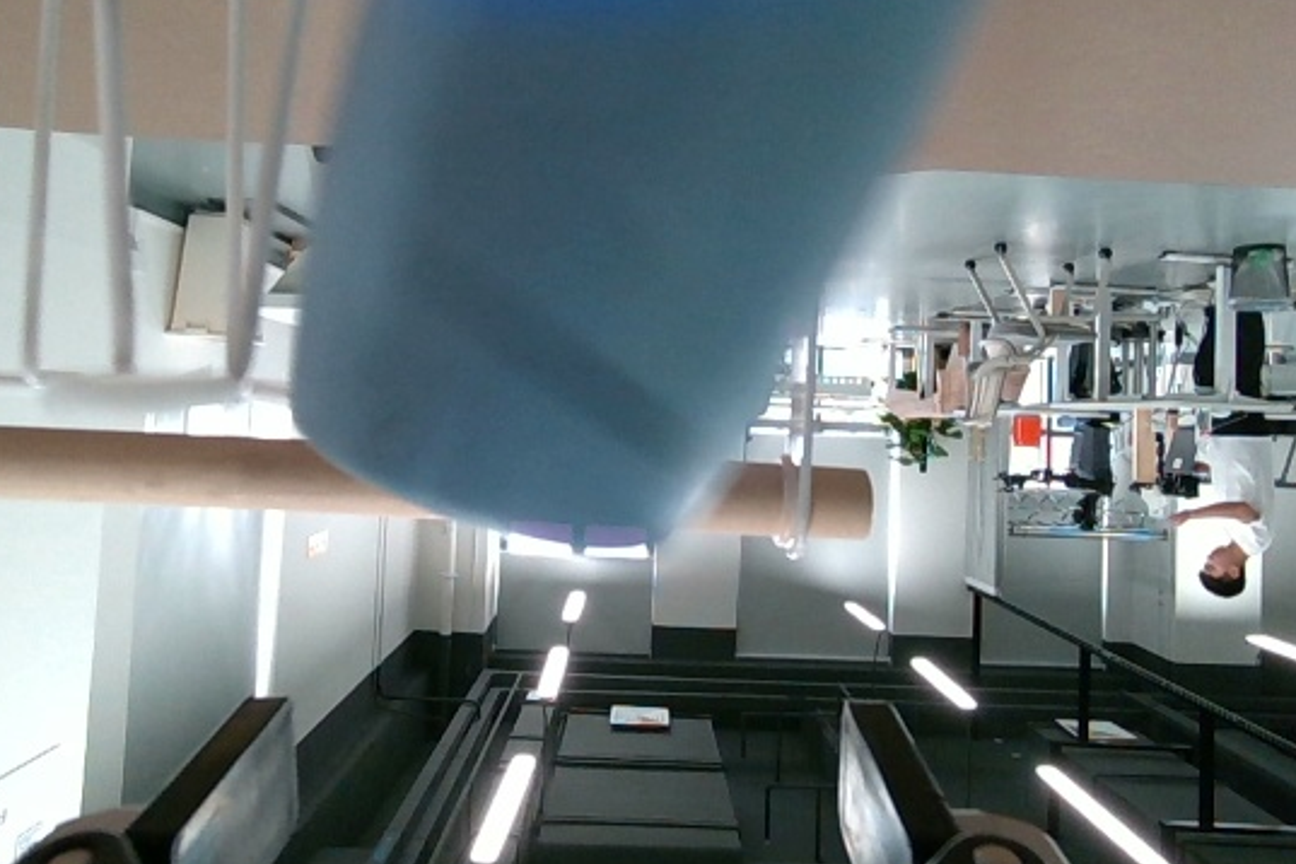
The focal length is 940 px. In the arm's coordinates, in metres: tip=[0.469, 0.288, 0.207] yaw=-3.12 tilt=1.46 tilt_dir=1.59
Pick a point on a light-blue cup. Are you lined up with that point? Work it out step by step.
Light-blue cup: at (626, 141)
Spot straight below the gripper: above the image
Offset right in the image ≈ 0.006 m
Offset up in the image ≈ 0.058 m, ignoring height (the point only appears below the landing spot because of the viewpoint)
Image right, in the arm's axes = (cos(yaw), sin(yaw)) = (cos(-3.12), sin(-3.12)) = (-1.000, -0.022)
Image up, in the arm's axes = (-sin(yaw), cos(yaw)) = (0.022, -1.000)
Move = offset right * image right + offset up * image up = 0.006 * (-1.000, -0.022) + 0.058 * (0.022, -1.000) = (-0.005, -0.058) m
Goal = tip + move = (0.469, 0.288) + (-0.005, -0.058) = (0.464, 0.230) m
Length of the move = sqrt((-0.005)^2 + (-0.058)^2) = 0.058 m
Lined up (within 0.02 m)? 0.058 >= 0.02, so no
